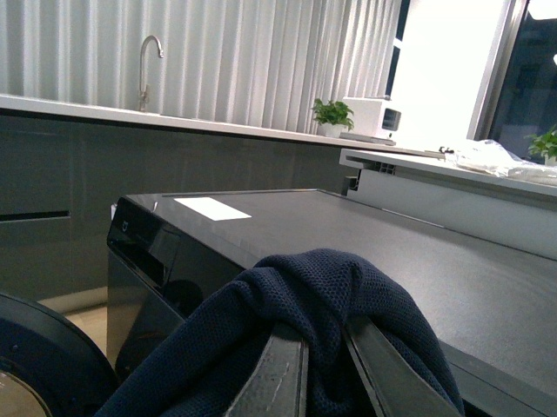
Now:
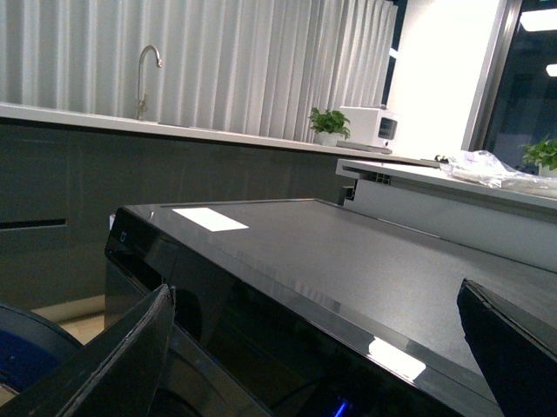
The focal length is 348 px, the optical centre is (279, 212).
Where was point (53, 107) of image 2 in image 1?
[55, 98]
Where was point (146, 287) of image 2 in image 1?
[149, 278]
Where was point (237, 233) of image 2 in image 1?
[240, 222]
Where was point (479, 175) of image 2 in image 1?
[486, 164]
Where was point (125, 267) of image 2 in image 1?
[128, 257]
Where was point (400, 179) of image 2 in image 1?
[405, 169]
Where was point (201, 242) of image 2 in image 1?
[204, 232]
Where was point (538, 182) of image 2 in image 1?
[545, 170]
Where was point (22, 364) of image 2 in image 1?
[26, 353]
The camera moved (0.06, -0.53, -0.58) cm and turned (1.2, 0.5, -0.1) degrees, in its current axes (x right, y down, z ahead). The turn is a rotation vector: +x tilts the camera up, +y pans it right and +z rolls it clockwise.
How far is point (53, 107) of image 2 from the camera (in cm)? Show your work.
Match in image 1: (55, 98)
Lens distortion: small
With the camera's turn undone = (55, 98) rotated by (-1.2, -0.5, 0.1) degrees = (52, 105)
Disparity in y = 105 − 107 = -2 px, too small to triangulate
Estimated depth ≈ 158.8 cm
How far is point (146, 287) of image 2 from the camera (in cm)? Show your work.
Match in image 1: (149, 278)
Lens distortion: small
With the camera's turn undone = (149, 278) rotated by (-1.2, -0.5, 0.1) degrees = (145, 286)
Disparity in x = 145 − 146 = -1 px, too small to triangulate
Estimated depth ≈ 49.8 cm
